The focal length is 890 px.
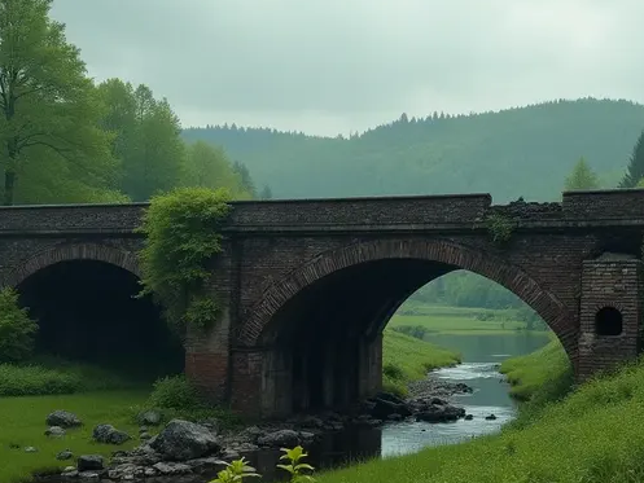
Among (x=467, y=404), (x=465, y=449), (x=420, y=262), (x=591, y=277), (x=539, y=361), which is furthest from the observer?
(x=539, y=361)

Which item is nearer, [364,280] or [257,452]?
[257,452]

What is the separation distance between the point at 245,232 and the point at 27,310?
10296mm

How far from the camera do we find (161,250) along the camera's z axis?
26.7 metres

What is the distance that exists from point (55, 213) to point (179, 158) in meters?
27.6

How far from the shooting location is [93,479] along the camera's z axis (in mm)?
20253

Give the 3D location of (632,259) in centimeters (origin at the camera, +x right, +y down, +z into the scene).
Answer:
(738, 43, 2086)

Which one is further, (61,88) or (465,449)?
(61,88)

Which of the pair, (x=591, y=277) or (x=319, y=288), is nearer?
(x=591, y=277)

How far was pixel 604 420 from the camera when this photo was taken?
44.1 feet

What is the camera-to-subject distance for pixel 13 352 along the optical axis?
3057cm

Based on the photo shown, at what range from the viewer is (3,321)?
30.1m

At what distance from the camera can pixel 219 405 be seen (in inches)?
1042

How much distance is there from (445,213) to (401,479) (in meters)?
11.4

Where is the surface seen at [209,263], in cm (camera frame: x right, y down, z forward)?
(-334, 66, 2656)

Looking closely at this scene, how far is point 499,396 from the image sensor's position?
3798 centimetres

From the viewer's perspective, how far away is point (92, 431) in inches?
947

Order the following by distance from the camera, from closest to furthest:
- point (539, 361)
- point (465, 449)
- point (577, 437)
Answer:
point (577, 437), point (465, 449), point (539, 361)

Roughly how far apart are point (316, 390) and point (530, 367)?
16523mm

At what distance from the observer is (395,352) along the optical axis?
169 ft

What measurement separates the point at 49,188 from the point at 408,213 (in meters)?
22.0

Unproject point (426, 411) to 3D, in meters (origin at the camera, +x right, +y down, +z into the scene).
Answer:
(3.81, 6.16, 32.08)

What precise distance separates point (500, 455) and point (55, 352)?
2395 centimetres
